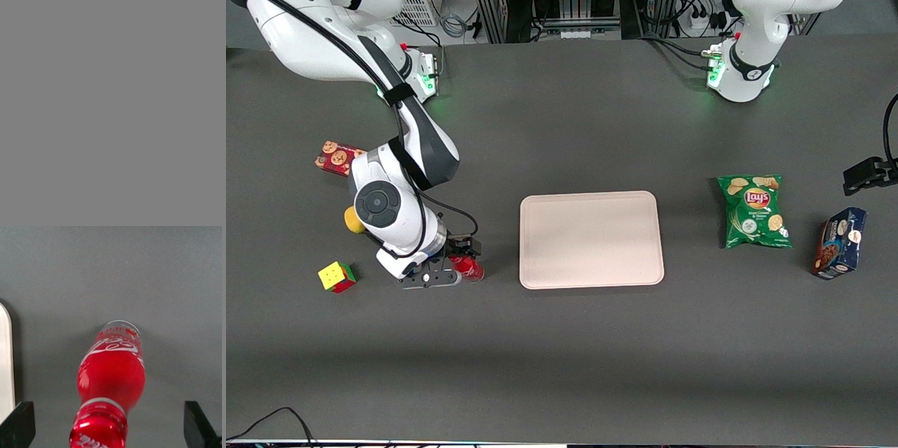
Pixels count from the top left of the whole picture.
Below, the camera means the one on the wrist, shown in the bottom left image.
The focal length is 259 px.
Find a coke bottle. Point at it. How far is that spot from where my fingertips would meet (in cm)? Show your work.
Where the fingertips would meet: at (106, 406), depth ≈ 15.5 cm
Coke bottle: at (106, 403), depth ≈ 13.6 cm
Ahead = object depth − fingertip depth = 13.6 − 15.5 = -1.9 cm
Right of the fingertips ≈ 0.1 cm
Down from the fingertips ≈ -0.8 cm
Total distance = √(ahead² + right² + down²) = √((-1.9)² + 0.1² + (-0.8)²) = 2.1 cm
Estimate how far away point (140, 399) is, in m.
0.308
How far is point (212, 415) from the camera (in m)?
0.310
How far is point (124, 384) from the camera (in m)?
0.167
